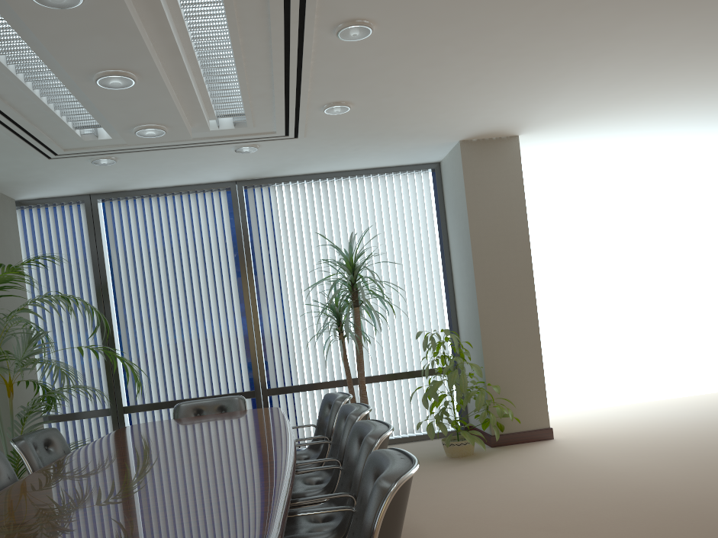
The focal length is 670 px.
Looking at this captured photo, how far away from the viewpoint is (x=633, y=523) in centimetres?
388

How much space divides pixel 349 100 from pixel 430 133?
140 centimetres

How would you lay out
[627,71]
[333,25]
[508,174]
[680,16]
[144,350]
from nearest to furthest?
[333,25] → [680,16] → [627,71] → [508,174] → [144,350]

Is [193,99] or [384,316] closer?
[193,99]

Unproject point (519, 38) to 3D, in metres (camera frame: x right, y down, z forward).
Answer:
(1.01, -1.44, 4.41)

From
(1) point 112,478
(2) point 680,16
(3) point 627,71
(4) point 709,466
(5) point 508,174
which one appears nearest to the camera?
(1) point 112,478

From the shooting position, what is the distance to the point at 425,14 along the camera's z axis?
392 cm

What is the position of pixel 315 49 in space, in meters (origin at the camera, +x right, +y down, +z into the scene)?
(-0.26, -1.31, 4.20)

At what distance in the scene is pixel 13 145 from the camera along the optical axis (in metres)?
5.32

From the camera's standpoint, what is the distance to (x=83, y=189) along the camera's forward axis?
6935mm

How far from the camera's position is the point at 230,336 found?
7.33 meters

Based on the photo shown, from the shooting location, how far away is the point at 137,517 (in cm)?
242

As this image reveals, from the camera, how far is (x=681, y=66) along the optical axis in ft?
17.5

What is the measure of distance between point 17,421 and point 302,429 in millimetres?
2843

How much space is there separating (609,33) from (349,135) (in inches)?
92.9

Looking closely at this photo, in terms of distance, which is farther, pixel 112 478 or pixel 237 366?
pixel 237 366

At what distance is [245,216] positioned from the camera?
7.32m

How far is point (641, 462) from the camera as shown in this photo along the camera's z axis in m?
5.30

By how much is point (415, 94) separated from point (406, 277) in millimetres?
2712

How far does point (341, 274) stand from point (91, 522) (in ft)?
15.1

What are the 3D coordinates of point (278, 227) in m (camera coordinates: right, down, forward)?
(-0.88, -0.45, 7.45)

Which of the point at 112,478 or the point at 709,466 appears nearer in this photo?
the point at 112,478

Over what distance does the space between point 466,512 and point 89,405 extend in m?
4.47
